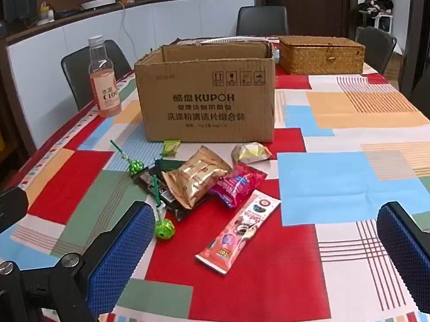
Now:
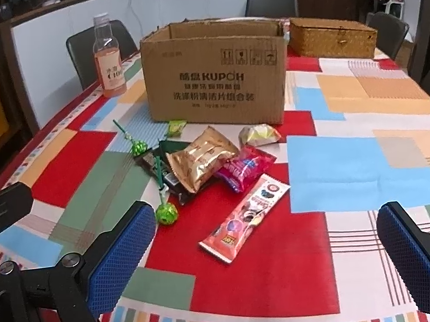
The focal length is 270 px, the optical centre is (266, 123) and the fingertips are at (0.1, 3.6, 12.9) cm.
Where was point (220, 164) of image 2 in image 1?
[214, 182]
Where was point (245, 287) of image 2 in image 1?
[240, 296]
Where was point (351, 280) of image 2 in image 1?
[341, 287]
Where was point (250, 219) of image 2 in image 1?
[243, 232]
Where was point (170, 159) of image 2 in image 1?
[166, 177]
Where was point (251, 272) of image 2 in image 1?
[246, 282]
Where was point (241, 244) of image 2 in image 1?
[235, 256]
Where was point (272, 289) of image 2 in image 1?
[266, 297]
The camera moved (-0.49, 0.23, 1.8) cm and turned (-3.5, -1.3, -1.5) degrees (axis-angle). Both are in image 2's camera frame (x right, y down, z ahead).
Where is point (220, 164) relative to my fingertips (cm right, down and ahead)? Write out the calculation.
Same point in image 1: (214, 182)
Lens distortion: small
Without the rotation = (214, 182) rotated by (3.5, 1.3, 1.5) degrees = (220, 163)
Parallax in y = 163 − 164 = -1 px, too small to triangulate
Estimated depth ≈ 32.2 cm
Right of the camera = (x − centre x) × depth / focal length = (220 − 266) × 32.2 / 270 = -5.5 cm
Down from the camera = (y − centre y) × depth / focal length = (164 − 123) × 32.2 / 270 = 4.9 cm
Offset = (right, down, depth) − fingertips = (-5.5, 4.9, 32.2) − (0.1, 3.6, 12.9) = (-5.6, 1.3, 19.3) cm
Is that point where the fingertips would close? no
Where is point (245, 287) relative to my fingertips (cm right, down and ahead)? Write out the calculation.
Same point in image 1: (240, 296)
Lens distortion: too large to triangulate
Estimated depth ≈ 21.7 cm
Right of the camera ≈ -2.0 cm
Down from the camera ≈ 15.3 cm
Offset = (right, down, depth) − fingertips = (-2.0, 15.3, 21.7) − (0.1, 3.6, 12.9) = (-2.1, 11.7, 8.8) cm
Is that point where the fingertips would close? no
